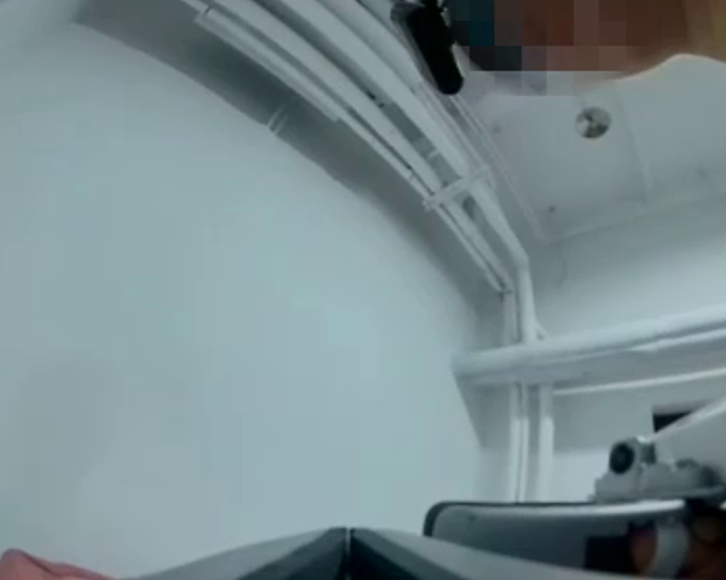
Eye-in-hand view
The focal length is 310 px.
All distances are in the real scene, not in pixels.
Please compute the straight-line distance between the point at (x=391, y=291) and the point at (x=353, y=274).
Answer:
276 millimeters
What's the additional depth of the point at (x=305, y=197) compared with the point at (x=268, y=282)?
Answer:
299 millimeters
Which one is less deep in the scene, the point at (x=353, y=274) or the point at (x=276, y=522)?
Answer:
The point at (x=276, y=522)
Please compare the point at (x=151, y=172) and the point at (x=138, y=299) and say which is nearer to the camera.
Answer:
The point at (x=138, y=299)
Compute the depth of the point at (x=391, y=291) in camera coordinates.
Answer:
1723 millimeters
